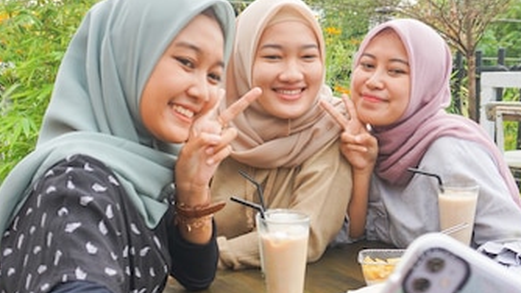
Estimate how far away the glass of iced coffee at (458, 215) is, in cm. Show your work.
Edges: (467, 180), (457, 240)
Physical size ≈ 16.8 cm
Apparent size = √((467 - 457)² + (240 - 180)²) = 61 px
Focal length ≈ 610 px
Distance from the camera = focal length × physical size / apparent size = 610 × 16.8 / 61 = 168.0 cm
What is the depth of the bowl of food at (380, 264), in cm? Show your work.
Edges: (357, 257), (401, 257)
Physical size ≈ 11.0 cm
Apparent size = 401 - 357 = 44 px
Distance from the camera = focal length × physical size / apparent size = 610 × 11.0 / 44 = 152.5 cm
